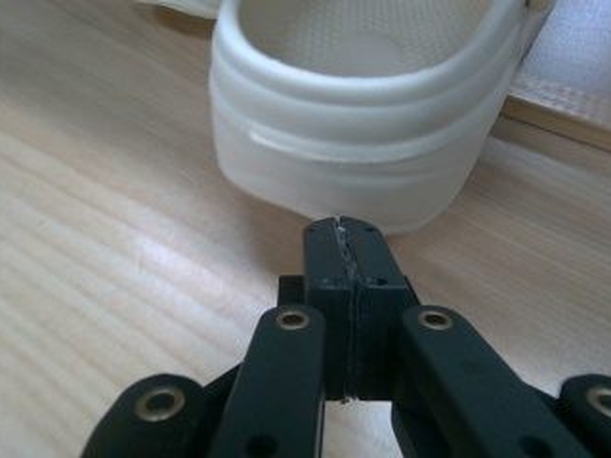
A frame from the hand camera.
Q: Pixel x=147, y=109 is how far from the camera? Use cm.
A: around 18.8 cm
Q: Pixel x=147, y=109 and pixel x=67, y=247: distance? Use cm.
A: around 7.3 cm
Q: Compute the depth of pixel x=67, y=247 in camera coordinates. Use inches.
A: around 5.9 in
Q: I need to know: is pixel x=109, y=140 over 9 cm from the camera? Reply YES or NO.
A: YES
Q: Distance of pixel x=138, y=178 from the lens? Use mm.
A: around 166 mm
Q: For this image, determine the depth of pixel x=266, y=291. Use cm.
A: around 13.9 cm
